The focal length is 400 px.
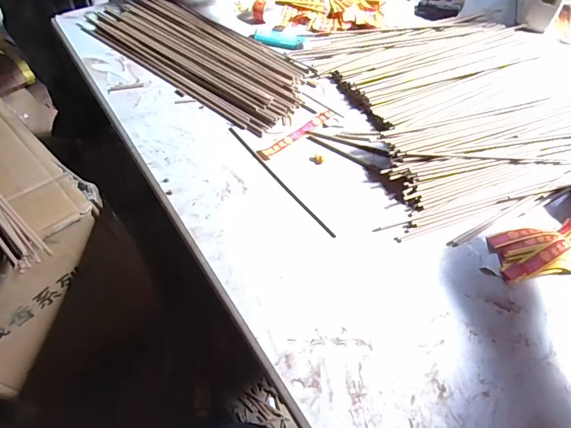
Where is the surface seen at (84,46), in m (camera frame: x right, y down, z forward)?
(-0.288, -0.240, 0.576)

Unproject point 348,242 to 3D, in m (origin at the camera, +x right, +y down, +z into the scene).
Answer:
(0.068, 0.031, 0.426)

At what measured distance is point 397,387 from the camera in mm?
349

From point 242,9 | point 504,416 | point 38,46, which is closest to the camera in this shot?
point 504,416

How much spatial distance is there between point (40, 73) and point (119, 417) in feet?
2.249

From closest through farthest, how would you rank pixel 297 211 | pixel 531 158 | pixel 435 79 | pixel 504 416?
pixel 504 416
pixel 297 211
pixel 531 158
pixel 435 79

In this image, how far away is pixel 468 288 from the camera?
1.321ft

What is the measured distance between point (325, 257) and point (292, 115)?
0.680 ft

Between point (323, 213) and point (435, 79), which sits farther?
point (435, 79)

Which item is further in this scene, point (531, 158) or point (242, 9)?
point (242, 9)

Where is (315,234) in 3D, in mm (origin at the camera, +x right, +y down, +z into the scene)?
(33, 22, 430)

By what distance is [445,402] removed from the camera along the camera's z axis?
13.53 inches

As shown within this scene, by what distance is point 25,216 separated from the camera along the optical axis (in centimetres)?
45.1

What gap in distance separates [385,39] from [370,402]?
524 millimetres

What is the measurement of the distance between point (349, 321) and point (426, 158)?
0.216 m

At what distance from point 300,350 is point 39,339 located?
0.406 m

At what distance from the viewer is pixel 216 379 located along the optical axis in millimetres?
734

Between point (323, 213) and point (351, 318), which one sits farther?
point (323, 213)

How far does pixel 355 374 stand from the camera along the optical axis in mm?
353

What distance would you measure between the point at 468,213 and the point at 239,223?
25.7 cm

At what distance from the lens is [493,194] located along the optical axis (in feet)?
1.511

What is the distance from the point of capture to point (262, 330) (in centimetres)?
37.1

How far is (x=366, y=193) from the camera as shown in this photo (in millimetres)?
464
